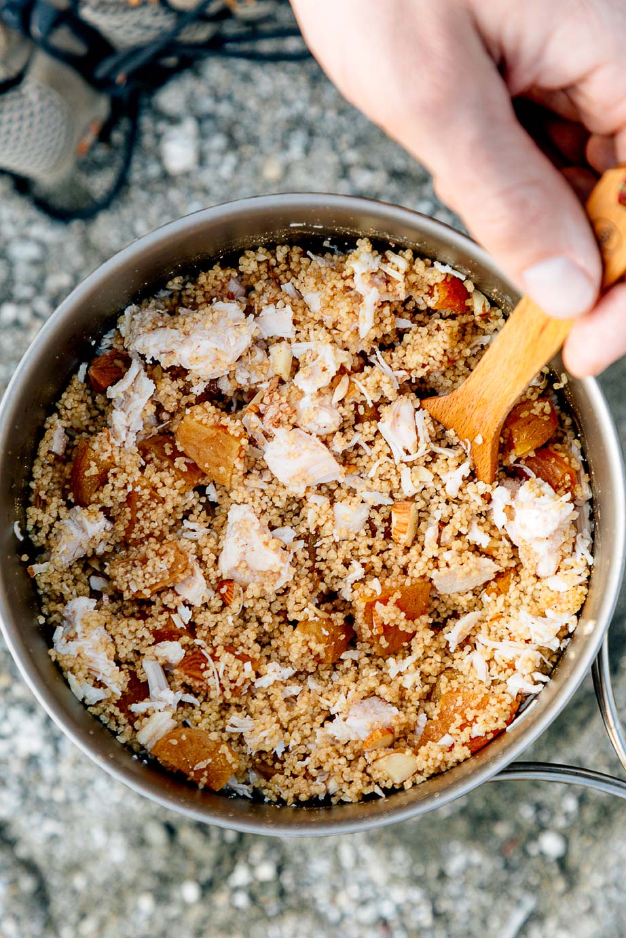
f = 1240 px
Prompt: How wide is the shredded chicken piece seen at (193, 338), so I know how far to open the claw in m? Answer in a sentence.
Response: The physical width of the shredded chicken piece seen at (193, 338) comes out to 0.016 m.

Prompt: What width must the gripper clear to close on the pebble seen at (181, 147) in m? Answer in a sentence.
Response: The physical width of the pebble seen at (181, 147) comes out to 0.011 m.

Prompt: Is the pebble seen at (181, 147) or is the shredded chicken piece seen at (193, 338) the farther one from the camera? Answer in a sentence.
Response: Of the pebble seen at (181, 147) and the shredded chicken piece seen at (193, 338), the one farther from the camera is the pebble.

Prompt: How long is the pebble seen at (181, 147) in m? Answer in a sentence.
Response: In the real world, the longest dimension of the pebble seen at (181, 147) is about 0.018 m.

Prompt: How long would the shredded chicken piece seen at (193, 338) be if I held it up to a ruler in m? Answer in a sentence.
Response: Lengthwise, the shredded chicken piece seen at (193, 338) comes in at around 0.030 m.

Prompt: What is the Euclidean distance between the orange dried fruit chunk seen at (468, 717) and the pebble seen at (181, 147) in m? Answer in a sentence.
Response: The distance from the orange dried fruit chunk seen at (468, 717) to the pebble seen at (181, 147) is 0.188 m.

